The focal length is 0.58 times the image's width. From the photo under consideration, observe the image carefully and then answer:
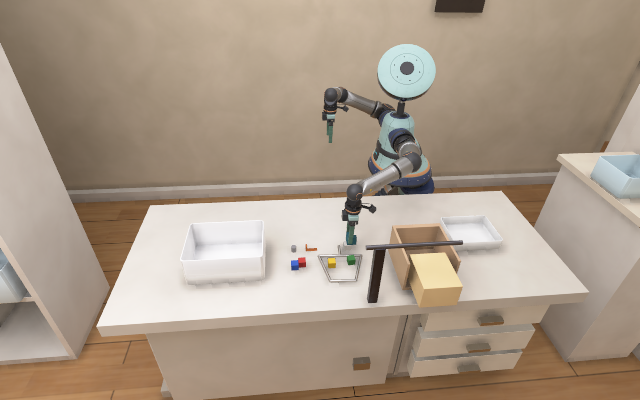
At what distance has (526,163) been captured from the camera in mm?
3481

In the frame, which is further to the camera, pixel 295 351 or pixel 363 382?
pixel 363 382

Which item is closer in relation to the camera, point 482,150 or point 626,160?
point 626,160

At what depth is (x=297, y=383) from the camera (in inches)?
69.46

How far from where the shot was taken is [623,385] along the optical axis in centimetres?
196.5

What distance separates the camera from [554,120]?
127.74 inches

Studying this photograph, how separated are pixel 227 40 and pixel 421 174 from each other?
64.65 inches

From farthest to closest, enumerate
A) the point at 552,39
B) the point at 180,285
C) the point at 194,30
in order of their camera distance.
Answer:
the point at 552,39 → the point at 194,30 → the point at 180,285

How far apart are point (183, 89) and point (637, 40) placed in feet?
11.415

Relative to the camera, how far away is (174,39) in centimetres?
257.5

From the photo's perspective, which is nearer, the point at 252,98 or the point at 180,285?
the point at 180,285

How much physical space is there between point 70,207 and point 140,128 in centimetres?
108.2

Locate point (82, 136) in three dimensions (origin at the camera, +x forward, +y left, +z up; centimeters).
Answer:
(290.8, 183.2, 49.0)

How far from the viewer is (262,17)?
2551 millimetres

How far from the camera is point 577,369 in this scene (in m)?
2.033

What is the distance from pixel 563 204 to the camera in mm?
2027

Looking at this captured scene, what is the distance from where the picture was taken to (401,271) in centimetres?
143.2

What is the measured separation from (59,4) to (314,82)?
1.710 meters

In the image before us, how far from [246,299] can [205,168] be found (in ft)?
6.604

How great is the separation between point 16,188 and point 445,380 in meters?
2.219

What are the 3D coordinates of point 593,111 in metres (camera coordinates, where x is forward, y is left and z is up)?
(3.232, -2.344, 0.758)

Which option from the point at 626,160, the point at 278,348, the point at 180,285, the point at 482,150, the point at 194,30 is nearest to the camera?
the point at 180,285

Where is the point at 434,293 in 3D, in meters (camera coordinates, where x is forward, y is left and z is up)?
(1.305, -0.396, -0.324)
